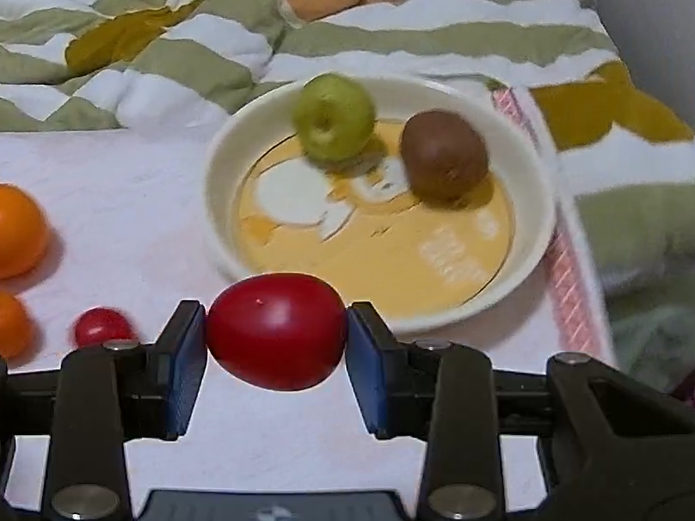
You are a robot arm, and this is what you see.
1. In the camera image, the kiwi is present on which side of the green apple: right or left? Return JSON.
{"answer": "right"}
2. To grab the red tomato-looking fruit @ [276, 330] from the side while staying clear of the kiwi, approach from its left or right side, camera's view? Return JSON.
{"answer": "left"}
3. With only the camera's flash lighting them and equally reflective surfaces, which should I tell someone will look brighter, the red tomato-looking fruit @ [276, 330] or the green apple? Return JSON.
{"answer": "the red tomato-looking fruit"}
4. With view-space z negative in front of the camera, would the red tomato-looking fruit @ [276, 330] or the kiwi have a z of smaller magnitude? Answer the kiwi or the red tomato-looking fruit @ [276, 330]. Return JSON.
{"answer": "the red tomato-looking fruit"}
